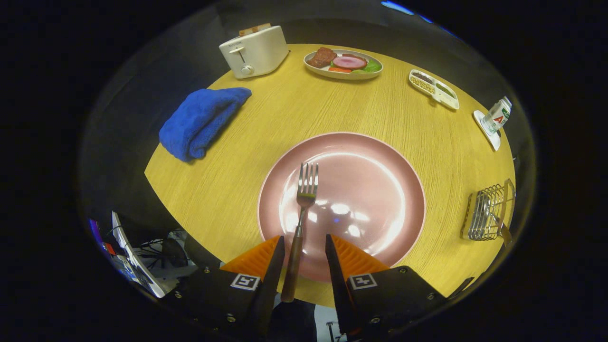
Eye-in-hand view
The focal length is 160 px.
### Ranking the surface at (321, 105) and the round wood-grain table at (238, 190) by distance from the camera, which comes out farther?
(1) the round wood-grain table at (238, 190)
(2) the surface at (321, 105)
2

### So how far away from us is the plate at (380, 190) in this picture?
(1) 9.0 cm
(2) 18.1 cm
2

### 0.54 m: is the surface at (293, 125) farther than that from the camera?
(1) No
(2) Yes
1

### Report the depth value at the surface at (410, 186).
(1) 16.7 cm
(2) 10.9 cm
1

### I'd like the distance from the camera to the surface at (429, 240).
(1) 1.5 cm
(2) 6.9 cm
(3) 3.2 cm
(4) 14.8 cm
4

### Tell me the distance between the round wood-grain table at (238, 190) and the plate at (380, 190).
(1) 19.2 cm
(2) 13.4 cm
1

